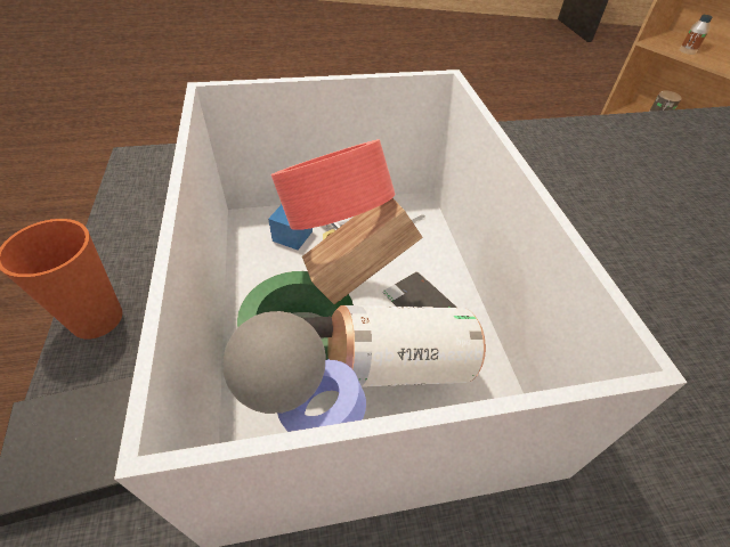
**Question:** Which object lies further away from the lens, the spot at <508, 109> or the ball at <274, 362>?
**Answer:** spot at <508, 109>

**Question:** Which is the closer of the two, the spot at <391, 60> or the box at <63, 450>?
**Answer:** box at <63, 450>

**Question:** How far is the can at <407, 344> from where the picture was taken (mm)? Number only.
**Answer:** 340

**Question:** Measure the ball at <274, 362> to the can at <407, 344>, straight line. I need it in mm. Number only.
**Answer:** 119

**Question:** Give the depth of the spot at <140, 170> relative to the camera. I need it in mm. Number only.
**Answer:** 637

